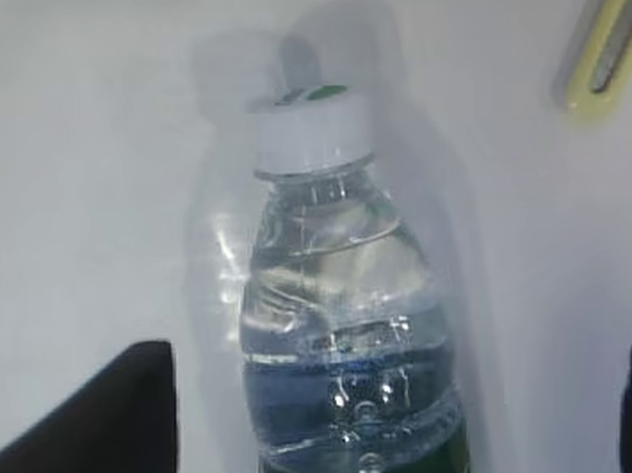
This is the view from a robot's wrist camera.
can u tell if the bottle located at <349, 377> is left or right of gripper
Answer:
left
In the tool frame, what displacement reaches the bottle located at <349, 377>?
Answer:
12 millimeters to the left; 54 millimeters down; 92 millimeters forward.
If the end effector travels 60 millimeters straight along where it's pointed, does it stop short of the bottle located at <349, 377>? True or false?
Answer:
True.
